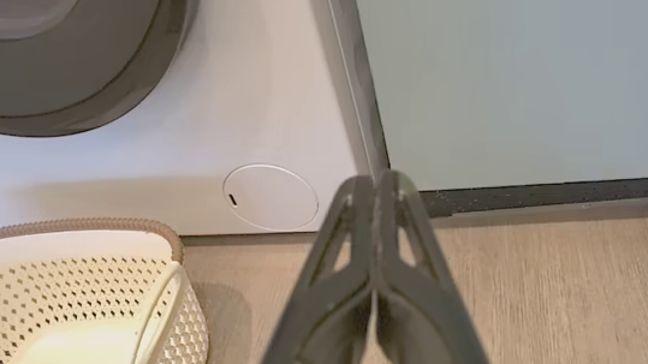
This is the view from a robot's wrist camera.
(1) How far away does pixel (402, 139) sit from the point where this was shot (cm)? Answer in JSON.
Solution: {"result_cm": 61.1}
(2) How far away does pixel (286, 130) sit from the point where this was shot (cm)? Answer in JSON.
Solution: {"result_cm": 62.1}
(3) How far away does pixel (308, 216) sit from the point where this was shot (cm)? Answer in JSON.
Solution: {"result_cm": 72.1}
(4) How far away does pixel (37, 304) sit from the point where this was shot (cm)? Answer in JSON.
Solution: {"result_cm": 72.4}
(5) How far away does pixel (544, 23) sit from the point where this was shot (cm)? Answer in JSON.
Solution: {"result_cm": 49.0}
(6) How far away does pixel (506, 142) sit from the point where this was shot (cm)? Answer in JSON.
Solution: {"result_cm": 59.3}
